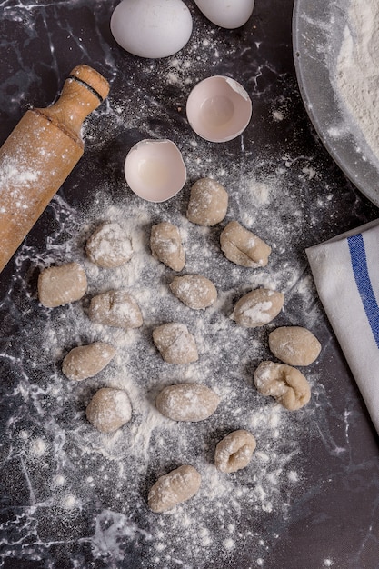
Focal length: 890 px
Find out if the white egg at <218, 108> is farther than 30 cm from the camera
Reply YES or NO.
=> YES.
Taking depth into account, what's the distance between the surface at <39, 254> and the gnocchi dough piece at <187, 402> (centimetres)?
=> 14.3 cm.
At what distance from the camera does the gnocchi dough piece at <187, 402> appear (centimetres)?
=> 60.1 cm.
I'd like the distance from the camera to the surface at <69, 251>. Use centimetres.
=> 61.5 cm.
How far into the scene is the surface at <39, 254>, counting from the camera (centimetres)?
=> 61.3 cm.
At what distance from the camera does the surface at <0, 286> appear (centimetres)?
=> 61.2 cm.
Give the depth of the surface at <111, 224> relative to the camera. Use centimetres.
=> 60.7 cm.
